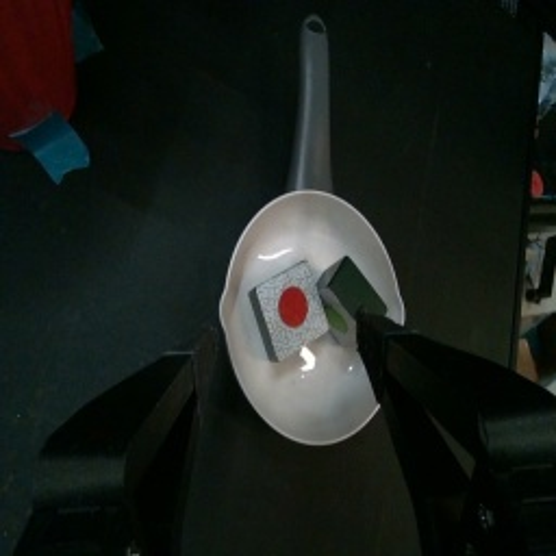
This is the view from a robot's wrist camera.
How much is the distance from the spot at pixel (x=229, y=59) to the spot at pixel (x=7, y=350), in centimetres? roughly 28.4 centimetres
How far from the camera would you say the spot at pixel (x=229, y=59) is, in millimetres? roughly 354 millimetres
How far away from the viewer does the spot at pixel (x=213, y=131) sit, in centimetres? roughly 34.0 centimetres
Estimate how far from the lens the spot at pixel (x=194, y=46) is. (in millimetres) roughly 344 millimetres
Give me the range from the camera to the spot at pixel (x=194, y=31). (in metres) roughly 0.346 metres
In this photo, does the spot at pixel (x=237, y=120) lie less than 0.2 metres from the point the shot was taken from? no
